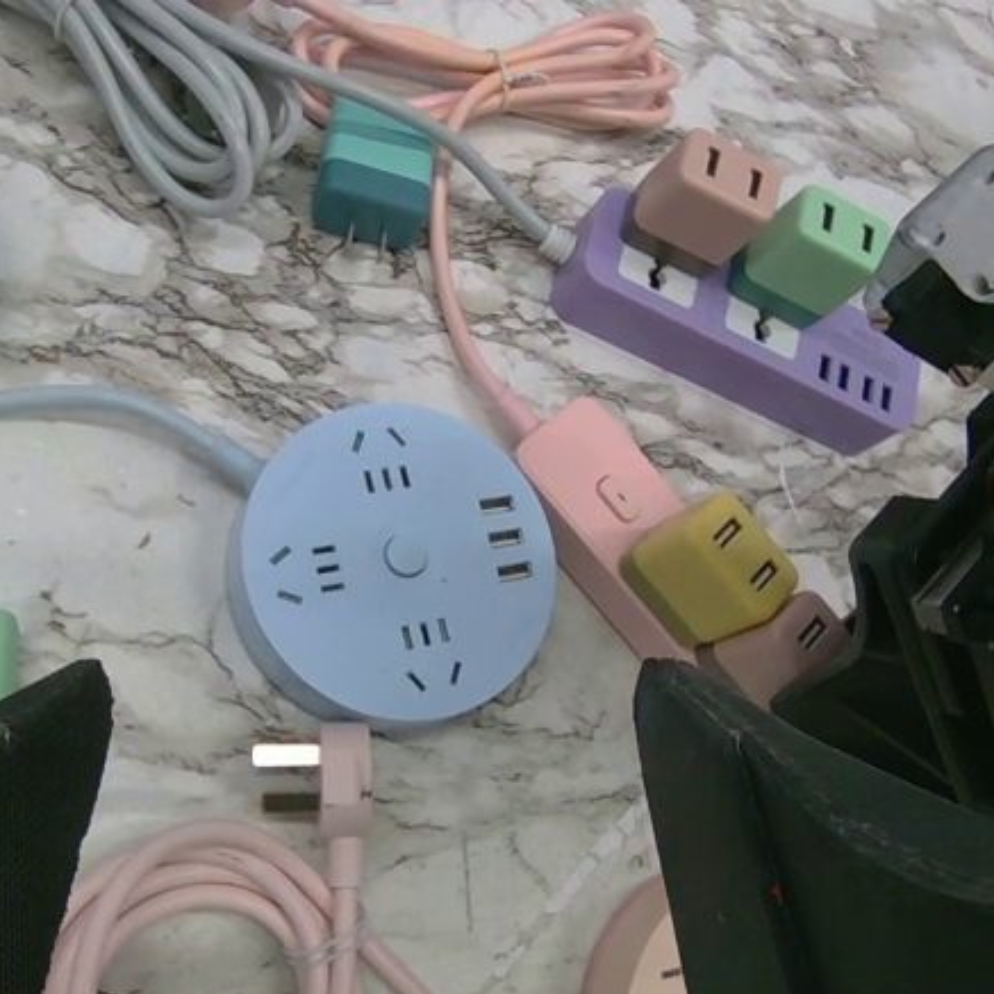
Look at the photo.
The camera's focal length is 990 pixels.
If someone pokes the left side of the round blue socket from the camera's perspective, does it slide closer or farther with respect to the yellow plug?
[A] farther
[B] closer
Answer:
[B] closer
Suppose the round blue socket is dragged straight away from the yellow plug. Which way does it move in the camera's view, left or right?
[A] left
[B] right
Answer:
[A] left
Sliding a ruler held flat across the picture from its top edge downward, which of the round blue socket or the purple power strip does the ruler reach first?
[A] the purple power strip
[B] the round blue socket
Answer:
[A] the purple power strip
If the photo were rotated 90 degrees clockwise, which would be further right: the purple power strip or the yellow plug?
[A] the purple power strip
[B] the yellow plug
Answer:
[A] the purple power strip
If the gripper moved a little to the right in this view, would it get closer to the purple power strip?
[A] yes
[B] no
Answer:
[A] yes
